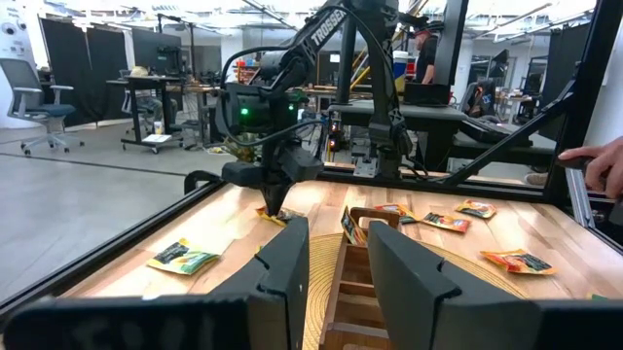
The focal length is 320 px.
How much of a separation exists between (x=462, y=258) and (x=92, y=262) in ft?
1.921

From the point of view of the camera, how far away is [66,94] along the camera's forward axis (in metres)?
3.947

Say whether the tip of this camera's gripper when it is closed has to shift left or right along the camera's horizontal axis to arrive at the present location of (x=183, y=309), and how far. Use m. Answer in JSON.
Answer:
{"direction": "left", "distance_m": 0.025}

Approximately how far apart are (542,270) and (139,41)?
4616 millimetres

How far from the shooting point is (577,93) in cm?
61.6

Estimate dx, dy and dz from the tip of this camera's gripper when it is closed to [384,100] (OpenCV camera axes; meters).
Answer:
(0.142, -0.185, 0.568)

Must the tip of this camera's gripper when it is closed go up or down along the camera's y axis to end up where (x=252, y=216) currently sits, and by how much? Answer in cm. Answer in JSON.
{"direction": "down", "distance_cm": 5.9}

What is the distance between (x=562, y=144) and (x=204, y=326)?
822mm

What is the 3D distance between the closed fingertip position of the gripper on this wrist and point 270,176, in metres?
0.447

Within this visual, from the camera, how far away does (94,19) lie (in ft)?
13.445

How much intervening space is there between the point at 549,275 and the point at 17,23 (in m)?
5.136

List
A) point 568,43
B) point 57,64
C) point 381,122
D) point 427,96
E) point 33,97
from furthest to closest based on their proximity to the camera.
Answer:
point 57,64
point 33,97
point 568,43
point 427,96
point 381,122

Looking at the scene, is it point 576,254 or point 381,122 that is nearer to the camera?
point 576,254

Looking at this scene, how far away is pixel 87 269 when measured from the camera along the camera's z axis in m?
0.462

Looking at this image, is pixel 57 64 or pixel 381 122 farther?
pixel 57 64

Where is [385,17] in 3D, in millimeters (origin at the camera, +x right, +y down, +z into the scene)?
(138, -309, 604)

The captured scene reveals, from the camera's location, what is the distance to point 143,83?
3.931 m

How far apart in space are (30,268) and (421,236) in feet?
6.316

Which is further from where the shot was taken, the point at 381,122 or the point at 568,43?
the point at 568,43

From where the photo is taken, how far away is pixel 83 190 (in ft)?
7.961

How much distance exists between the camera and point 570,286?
0.462 m

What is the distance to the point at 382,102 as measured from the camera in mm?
685

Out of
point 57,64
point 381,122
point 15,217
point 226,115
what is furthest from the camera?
point 57,64

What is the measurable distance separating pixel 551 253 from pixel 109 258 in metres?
0.744

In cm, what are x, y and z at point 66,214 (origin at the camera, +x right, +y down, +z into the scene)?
(-164.6, 24.3, 207.4)

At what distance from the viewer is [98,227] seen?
194.4cm

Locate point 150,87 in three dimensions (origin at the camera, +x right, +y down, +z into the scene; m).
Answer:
(-2.080, -1.156, 3.975)
